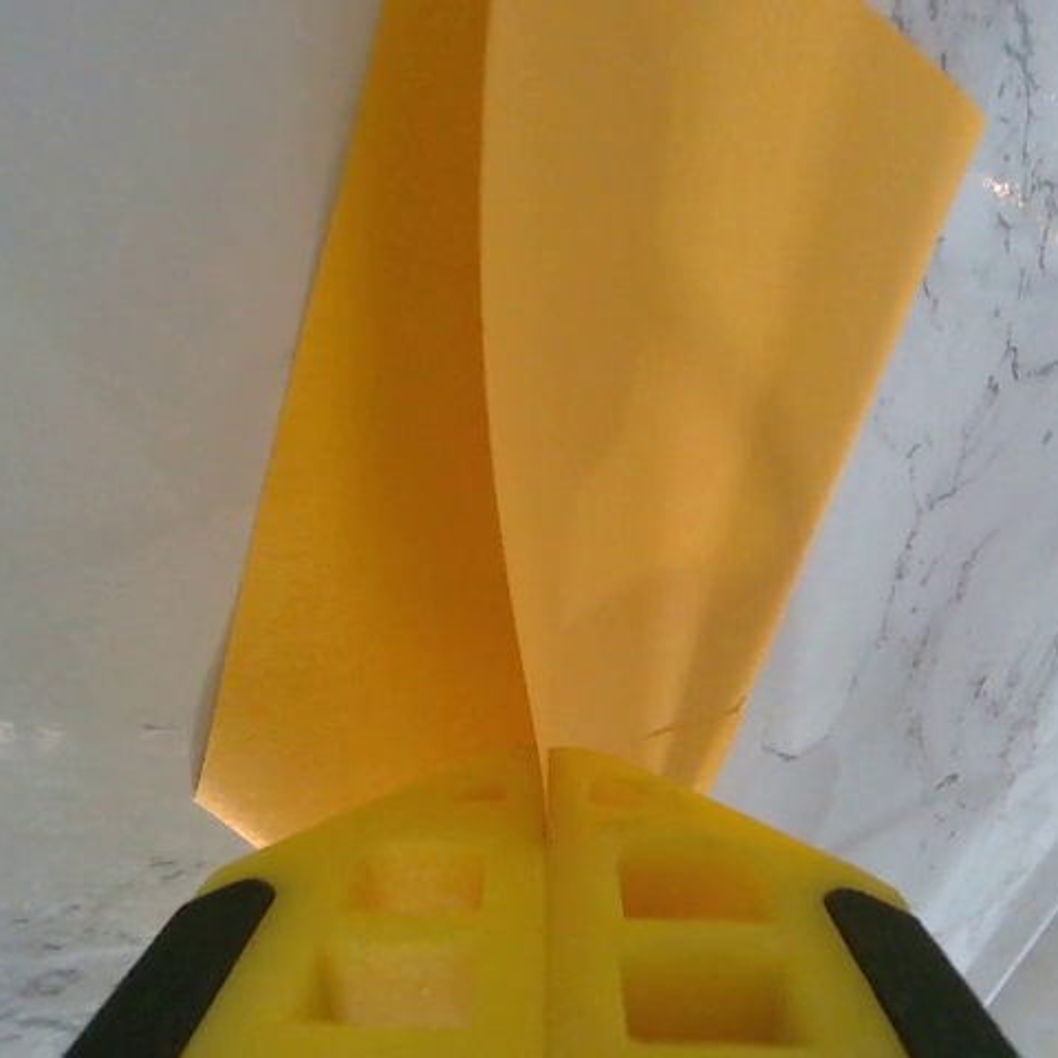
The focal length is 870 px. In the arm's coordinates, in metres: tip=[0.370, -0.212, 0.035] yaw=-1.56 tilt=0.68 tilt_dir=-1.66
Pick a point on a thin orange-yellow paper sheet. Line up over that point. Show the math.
Thin orange-yellow paper sheet: pixel (627, 247)
Spot straight below the gripper: (448, 691)
Error right in the picture ~ 0.028 m
Error up in the picture ~ 0.051 m
Picture right, in the arm's axes = (cos(yaw), sin(yaw)) = (cos(-1.56), sin(-1.56)) = (0.011, -1.000)
Picture up, in the arm's axes = (-sin(yaw), cos(yaw)) = (1.000, 0.011)
Move = error right * picture right + error up * picture up = 0.028 * (0.011, -1.000) + 0.051 * (1.000, 0.011) = (0.051, -0.027) m
New position = tip + move = (0.370, -0.212) + (0.051, -0.027) = (0.421, -0.239) m
Distance to move = sqrt(0.051**2 + (-0.027)**2) = 0.058 m
Lined up before moving (within 0.02 m)? 0.058 >= 0.02, so no
